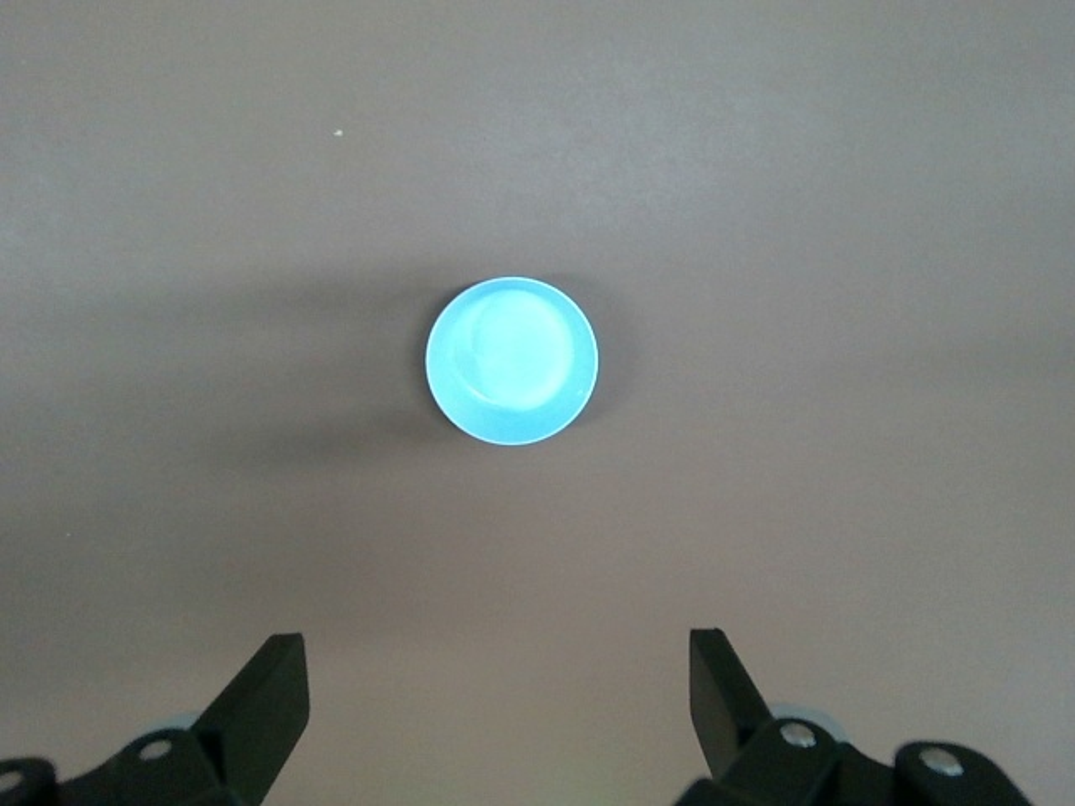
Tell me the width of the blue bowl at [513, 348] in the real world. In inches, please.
About 4.8 inches
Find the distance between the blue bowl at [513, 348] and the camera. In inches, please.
About 19.4 inches
